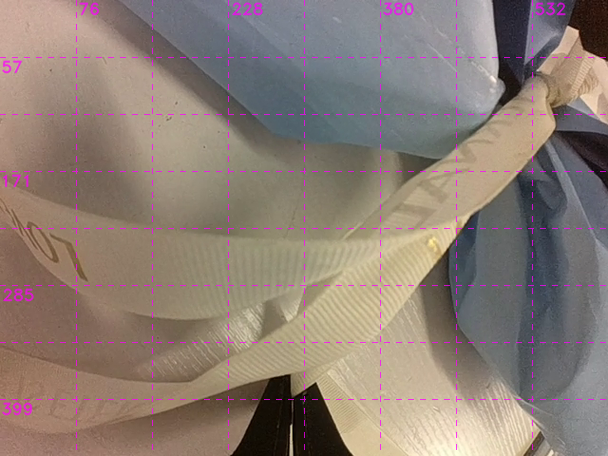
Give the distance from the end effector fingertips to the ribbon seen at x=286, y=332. roughly 5.1cm
